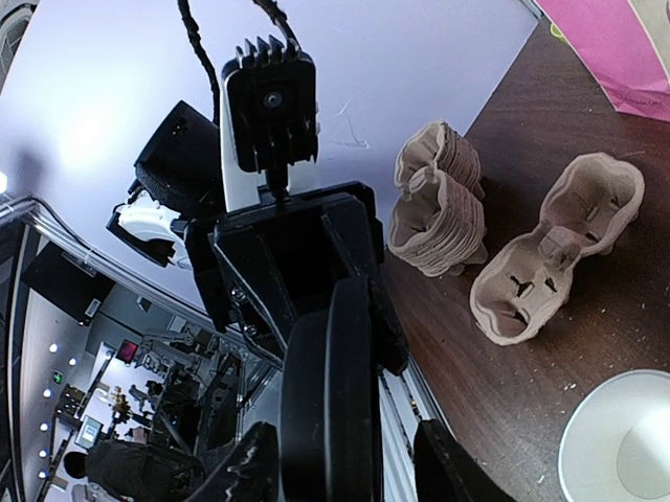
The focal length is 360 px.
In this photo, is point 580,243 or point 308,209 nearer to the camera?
point 308,209

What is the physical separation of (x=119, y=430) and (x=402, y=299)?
344.7 cm

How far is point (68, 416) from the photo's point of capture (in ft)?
8.161

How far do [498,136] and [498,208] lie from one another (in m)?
0.157

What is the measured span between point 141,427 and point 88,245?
308.2 cm

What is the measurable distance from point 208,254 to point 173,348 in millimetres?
1335

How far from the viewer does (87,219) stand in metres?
0.629

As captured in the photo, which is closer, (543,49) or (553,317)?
(553,317)

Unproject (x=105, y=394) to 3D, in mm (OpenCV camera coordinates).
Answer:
(-2425, 1516, 2903)

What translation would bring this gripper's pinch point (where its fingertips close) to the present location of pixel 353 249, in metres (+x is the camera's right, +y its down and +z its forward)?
(0.004, -0.054, 0.053)

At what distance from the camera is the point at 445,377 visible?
0.385m

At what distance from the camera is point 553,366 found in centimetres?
27.1

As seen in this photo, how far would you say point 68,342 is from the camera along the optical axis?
11.373ft

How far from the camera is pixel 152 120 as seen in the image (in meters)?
0.582

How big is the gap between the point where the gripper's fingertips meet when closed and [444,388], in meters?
0.324

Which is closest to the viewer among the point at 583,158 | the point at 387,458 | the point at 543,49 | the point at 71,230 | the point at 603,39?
the point at 603,39

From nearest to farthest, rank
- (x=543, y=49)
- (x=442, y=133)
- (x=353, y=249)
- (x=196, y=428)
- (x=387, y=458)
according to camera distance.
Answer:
(x=353, y=249) < (x=387, y=458) < (x=442, y=133) < (x=543, y=49) < (x=196, y=428)

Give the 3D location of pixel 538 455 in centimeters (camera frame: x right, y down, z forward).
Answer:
(16.9, 17.7, 23.4)

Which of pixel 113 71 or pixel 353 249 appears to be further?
pixel 113 71

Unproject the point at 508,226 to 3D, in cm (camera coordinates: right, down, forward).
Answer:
(21.4, -2.8, 41.8)

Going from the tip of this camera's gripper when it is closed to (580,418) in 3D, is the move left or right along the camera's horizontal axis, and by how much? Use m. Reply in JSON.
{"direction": "right", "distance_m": 0.135}

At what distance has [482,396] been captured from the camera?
1.067 ft

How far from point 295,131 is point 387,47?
0.589 metres

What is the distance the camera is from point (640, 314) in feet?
0.711

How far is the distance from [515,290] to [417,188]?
18.0 cm

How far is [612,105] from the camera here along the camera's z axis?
1.026 ft

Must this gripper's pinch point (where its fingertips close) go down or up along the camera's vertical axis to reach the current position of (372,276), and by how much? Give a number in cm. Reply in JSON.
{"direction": "up", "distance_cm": 4.4}
